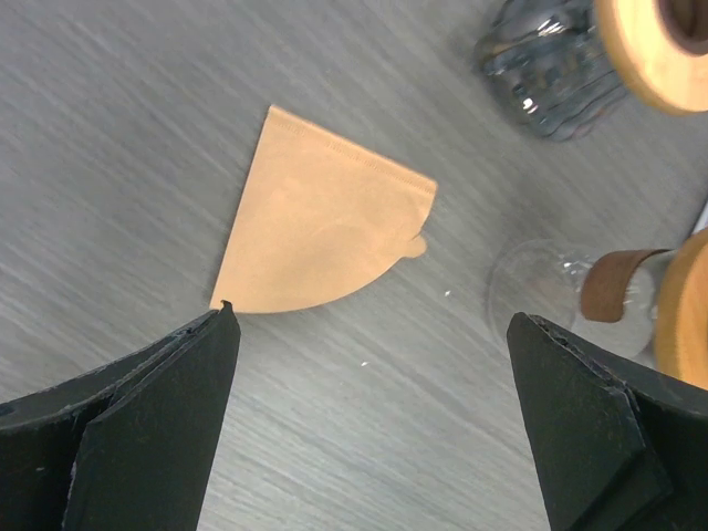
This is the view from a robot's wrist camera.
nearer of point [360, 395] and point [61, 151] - point [61, 151]
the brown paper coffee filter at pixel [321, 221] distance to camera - 277mm
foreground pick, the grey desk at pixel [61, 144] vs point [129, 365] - point [129, 365]
